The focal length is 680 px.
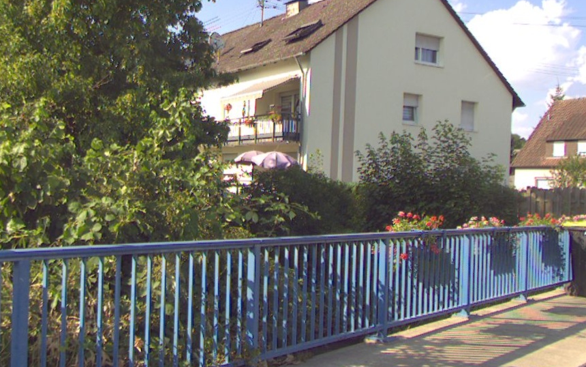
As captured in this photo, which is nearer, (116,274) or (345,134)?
(116,274)

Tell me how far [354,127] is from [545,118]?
3585 centimetres

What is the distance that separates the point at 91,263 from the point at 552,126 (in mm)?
58939

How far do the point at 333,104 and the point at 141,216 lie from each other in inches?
943

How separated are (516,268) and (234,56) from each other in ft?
85.5

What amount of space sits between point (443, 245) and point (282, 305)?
1066 cm

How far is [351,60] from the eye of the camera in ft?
95.5

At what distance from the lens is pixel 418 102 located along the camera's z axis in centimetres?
3226

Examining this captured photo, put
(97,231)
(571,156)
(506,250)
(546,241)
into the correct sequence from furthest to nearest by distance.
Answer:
(571,156) > (546,241) > (506,250) > (97,231)

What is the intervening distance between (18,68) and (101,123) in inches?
69.4

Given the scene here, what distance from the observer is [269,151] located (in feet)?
91.3

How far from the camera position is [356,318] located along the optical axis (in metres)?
17.2

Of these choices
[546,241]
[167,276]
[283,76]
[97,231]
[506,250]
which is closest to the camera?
[97,231]

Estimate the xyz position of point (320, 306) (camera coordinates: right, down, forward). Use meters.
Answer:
(0.64, 3.02, 17.79)

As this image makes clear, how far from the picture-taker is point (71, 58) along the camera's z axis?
13115 millimetres

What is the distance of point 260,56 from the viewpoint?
30.8m

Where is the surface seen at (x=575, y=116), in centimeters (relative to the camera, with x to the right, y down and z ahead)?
(2112, -497, 5794)

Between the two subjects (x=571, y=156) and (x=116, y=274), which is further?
(x=571, y=156)

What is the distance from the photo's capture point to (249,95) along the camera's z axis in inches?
1103

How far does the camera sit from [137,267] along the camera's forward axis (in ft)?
16.3

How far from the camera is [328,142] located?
93.4ft

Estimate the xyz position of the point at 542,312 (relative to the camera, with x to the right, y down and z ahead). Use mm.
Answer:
(2923, 1497, 8990)

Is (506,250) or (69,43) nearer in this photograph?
(506,250)
